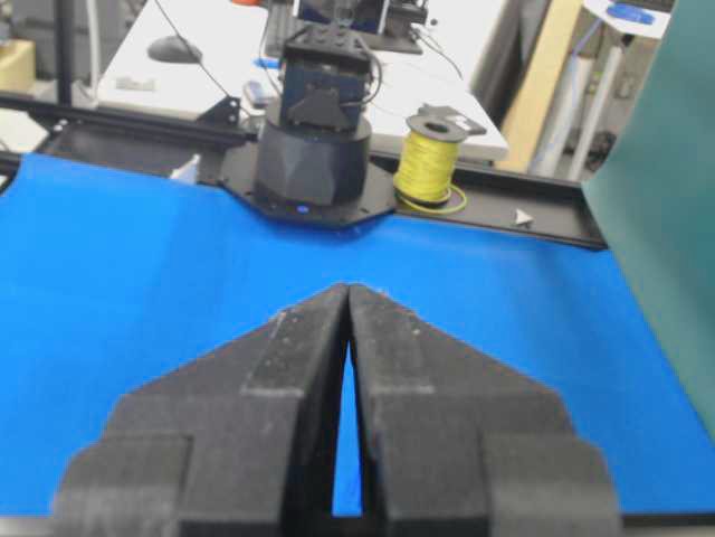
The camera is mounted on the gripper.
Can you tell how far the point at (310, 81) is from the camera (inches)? 26.9
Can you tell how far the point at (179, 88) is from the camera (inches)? 41.4
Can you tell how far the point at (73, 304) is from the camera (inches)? 23.1
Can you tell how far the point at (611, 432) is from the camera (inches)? 22.7
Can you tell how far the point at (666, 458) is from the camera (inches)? 22.1
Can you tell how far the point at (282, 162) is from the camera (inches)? 29.0
